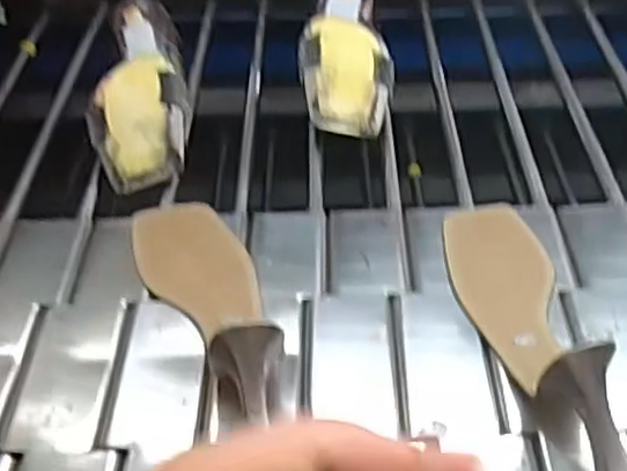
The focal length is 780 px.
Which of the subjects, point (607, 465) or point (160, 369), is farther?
point (160, 369)

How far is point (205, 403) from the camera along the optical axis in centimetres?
51.6

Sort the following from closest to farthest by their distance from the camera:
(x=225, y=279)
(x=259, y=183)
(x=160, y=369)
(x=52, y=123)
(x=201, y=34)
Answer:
(x=160, y=369) < (x=225, y=279) < (x=52, y=123) < (x=201, y=34) < (x=259, y=183)

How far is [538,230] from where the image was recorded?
0.635m

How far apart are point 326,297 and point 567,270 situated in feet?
0.617

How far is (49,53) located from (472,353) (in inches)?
23.46

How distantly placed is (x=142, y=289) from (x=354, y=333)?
163mm

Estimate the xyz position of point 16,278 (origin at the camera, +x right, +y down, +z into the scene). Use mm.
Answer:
(-225, 33, 605)

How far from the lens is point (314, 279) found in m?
0.597

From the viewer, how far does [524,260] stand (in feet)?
1.946

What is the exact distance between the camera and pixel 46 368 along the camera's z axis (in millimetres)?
543

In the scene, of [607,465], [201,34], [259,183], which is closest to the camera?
[607,465]

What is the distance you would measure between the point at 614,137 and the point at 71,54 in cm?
58.5

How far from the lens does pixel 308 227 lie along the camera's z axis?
0.642 m

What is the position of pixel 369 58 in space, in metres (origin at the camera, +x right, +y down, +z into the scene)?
(0.052, -0.164, 0.729)

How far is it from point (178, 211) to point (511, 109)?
350mm

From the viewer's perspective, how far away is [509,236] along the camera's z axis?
0.614 m

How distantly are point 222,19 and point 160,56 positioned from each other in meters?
0.256

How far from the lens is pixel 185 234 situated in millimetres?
624

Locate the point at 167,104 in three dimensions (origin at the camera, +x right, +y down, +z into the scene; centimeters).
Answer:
(-12.7, -11.3, 69.2)

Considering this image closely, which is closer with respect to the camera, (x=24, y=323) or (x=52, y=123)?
(x=24, y=323)

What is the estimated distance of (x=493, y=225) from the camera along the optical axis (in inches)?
24.64

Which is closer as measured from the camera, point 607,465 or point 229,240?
point 607,465
